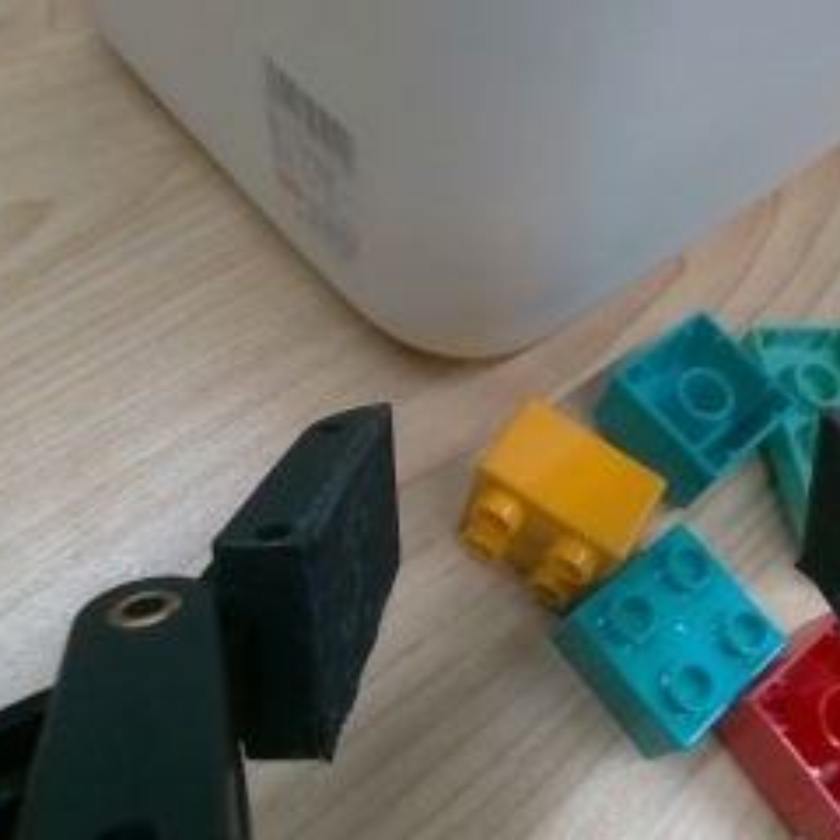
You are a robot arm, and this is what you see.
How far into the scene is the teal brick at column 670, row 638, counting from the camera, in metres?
0.144

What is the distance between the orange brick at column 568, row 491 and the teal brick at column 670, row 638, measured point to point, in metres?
0.035

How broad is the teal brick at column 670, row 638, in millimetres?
34

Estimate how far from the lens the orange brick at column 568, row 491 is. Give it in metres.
0.139

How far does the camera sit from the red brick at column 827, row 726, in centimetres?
14.6

